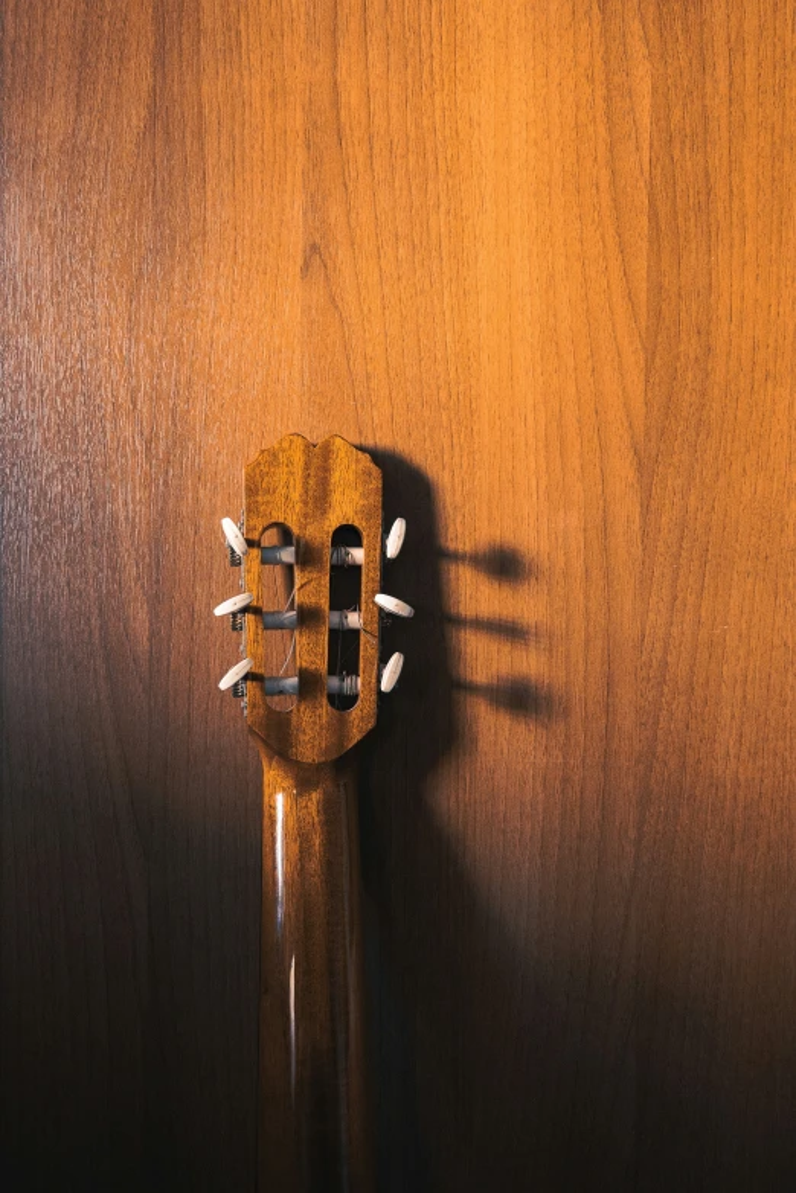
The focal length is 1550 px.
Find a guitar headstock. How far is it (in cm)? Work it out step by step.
Location: (310, 623)
Opposite edges: (310, 444), (310, 761)
Apparent size = 761 - 444 = 317 px
Physical size ≈ 18.7 cm
Distance from the camera = focal length * physical size / apparent size = 1550 * 18.7 / 317 = 91.4 cm
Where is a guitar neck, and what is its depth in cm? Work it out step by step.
Location: (311, 985)
Opposite edges: (308, 765), (314, 1189)
Apparent size = sqrt((314 - 308)^2 + (1189 - 765)^2) = 424 px
Physical size ≈ 24.7 cm
Distance from the camera = focal length * physical size / apparent size = 1550 * 24.7 / 424 = 90.3 cm
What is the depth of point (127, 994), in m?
0.98
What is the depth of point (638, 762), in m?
0.96
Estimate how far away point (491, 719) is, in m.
0.96
